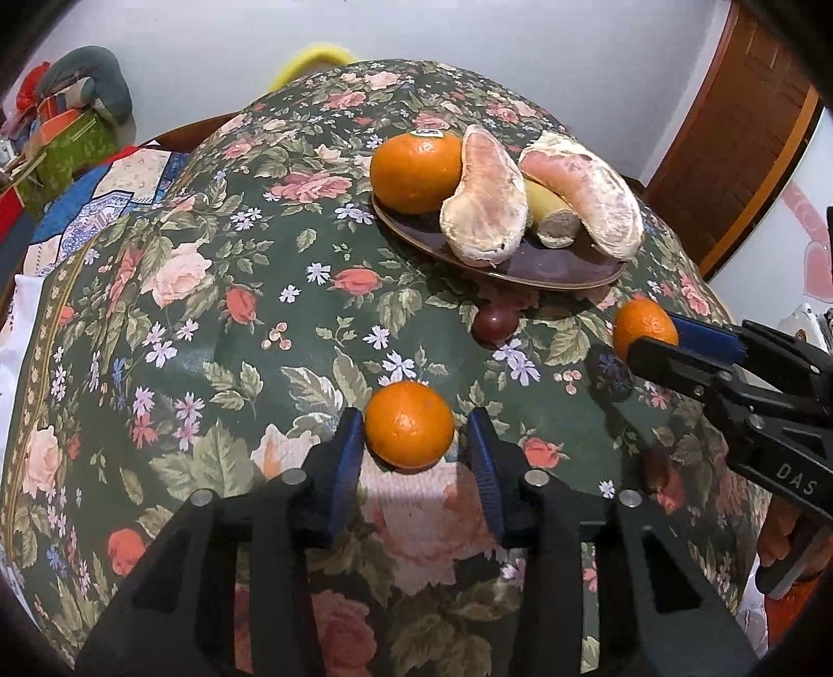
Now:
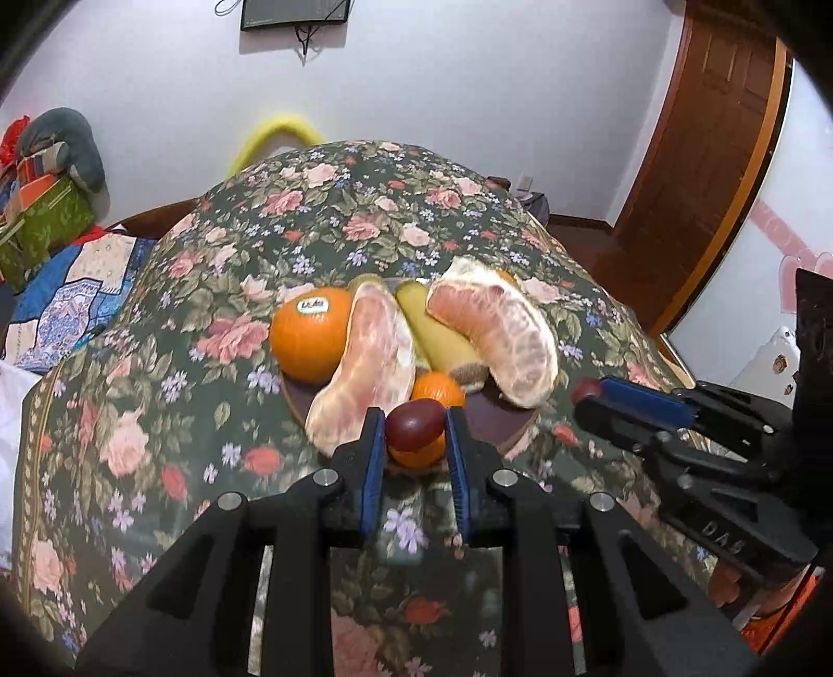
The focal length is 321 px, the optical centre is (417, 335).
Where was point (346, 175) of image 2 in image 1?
[411, 80]
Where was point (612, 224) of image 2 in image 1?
[645, 184]
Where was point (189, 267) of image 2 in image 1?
[248, 149]
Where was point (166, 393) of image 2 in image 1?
[237, 223]
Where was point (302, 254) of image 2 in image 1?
[375, 134]
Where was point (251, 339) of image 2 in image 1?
[333, 187]
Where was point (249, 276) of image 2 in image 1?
[322, 145]
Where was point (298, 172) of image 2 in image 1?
[359, 77]
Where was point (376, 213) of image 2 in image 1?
[444, 112]
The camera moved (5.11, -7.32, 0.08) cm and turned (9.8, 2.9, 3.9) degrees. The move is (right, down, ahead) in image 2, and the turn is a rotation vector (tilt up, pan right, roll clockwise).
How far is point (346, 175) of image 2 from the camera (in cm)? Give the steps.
Same point in image 1: (411, 80)
Lens distortion: too large to triangulate
Depth ≈ 42.9 cm
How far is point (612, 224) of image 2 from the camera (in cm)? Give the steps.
Same point in image 1: (645, 184)
Lens distortion: too large to triangulate
Depth ≈ 192.7 cm
